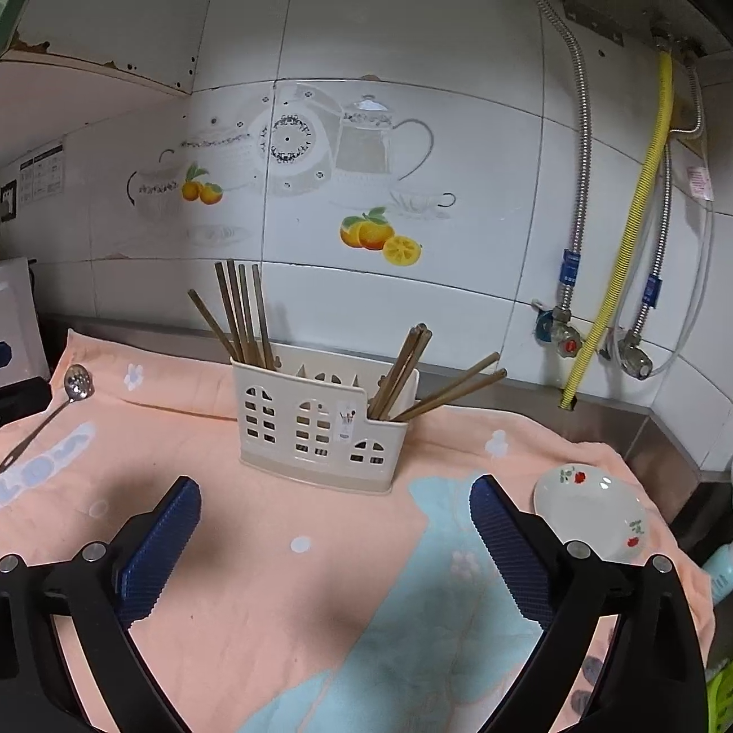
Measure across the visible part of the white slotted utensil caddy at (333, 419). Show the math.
Physical span ≈ 18.3 cm
Edges: (237, 403), (405, 432)
Span in pixels = √((405 − 237)² + (432 − 403)²) = 170 px
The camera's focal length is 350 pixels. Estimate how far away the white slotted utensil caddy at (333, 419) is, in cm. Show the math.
Depth = focal length × physical span / span in pixels = 350 × 18.3 / 170 = 37.7 cm
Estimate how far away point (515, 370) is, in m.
0.431
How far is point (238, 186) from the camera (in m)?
0.380
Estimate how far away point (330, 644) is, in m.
0.232
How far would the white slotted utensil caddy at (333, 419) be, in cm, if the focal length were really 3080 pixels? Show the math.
Depth = focal length × physical span / span in pixels = 3080 × 18.3 / 170 = 331.6 cm
